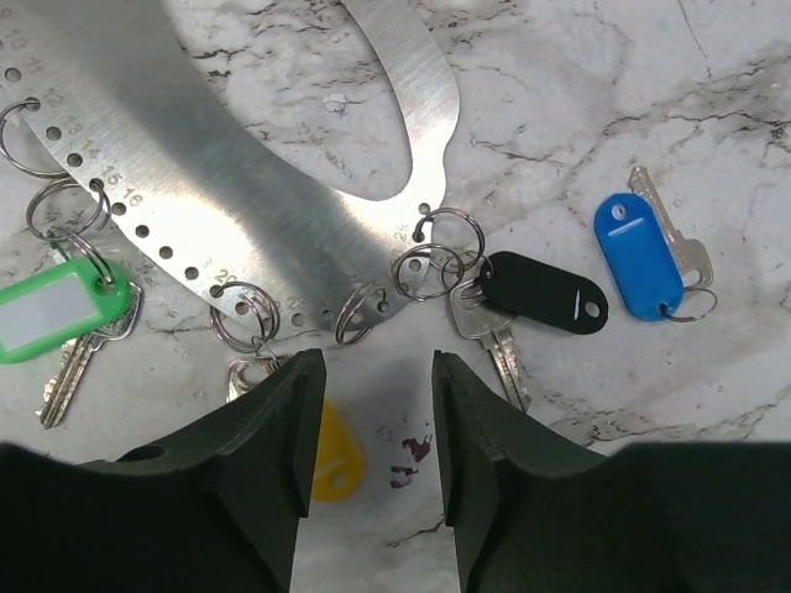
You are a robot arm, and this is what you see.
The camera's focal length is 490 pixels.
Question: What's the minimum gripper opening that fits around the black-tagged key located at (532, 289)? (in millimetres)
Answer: Roughly 20 millimetres.

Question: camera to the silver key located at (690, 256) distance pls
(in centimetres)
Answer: It's about 18.1 centimetres away.

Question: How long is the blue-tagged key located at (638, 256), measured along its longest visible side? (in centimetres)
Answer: Probably 4.9 centimetres.

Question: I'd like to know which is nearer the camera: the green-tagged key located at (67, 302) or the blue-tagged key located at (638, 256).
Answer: That's the green-tagged key.

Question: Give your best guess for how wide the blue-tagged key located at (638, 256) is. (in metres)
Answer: 0.023 metres

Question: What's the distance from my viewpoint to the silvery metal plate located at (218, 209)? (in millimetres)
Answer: Estimated at 158 millimetres.

